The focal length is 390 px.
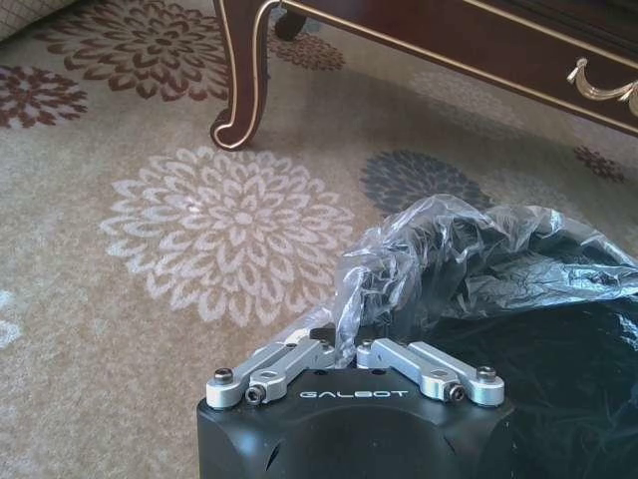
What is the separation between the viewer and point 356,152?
971 millimetres

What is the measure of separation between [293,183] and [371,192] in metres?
0.180

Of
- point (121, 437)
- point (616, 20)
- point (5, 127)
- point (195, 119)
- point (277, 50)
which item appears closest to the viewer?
point (121, 437)

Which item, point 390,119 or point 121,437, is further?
point 390,119

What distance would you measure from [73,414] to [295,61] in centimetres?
110.3

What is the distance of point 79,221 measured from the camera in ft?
1.983

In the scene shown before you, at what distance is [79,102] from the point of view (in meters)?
0.788

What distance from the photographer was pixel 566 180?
1.222m

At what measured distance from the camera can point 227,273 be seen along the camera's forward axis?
622 millimetres

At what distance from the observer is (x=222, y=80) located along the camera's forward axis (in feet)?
3.305

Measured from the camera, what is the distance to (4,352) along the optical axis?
1.496ft

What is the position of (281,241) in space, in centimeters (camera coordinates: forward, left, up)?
(70.2, 6.9, 0.5)

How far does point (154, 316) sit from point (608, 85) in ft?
2.693

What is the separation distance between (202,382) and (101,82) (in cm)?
72.2

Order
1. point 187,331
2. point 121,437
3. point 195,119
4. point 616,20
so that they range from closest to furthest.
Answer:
point 121,437 < point 187,331 < point 616,20 < point 195,119

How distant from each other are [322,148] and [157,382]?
63.9 centimetres

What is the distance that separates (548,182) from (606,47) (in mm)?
613

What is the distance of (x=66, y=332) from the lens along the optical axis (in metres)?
0.492

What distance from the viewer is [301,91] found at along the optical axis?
1.094 meters

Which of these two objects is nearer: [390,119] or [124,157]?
[124,157]

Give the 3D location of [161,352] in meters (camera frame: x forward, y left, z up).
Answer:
(0.511, 0.207, -0.141)

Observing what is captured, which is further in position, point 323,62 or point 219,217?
point 323,62

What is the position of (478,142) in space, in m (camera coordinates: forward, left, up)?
(1.216, -0.491, 0.320)
